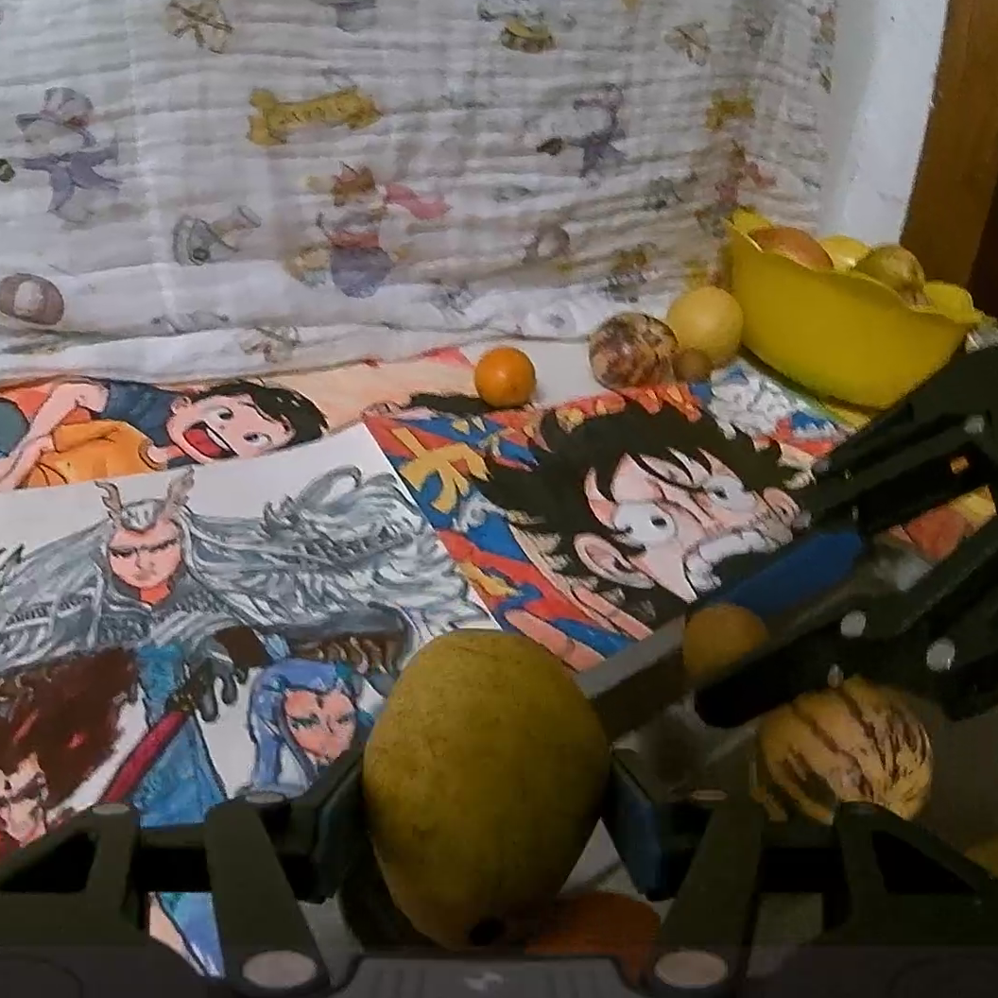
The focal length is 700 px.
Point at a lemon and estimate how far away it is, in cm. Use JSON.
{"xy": [702, 318], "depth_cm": 43.2}
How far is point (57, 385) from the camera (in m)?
0.303
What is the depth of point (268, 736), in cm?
19.5
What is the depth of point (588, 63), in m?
0.333
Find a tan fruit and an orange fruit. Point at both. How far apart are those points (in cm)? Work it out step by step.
Tan fruit: pixel (487, 757), depth ≈ 13.1 cm
Orange fruit: pixel (503, 377), depth ≈ 35.7 cm
Gap in the image plane ≈ 14.6 cm
Depth gap = 35.7 - 13.1 = 22.6 cm
Distance = √(gap in the image plane² + depth gap²) = √(14.6² + 22.6²) = 26.9 cm
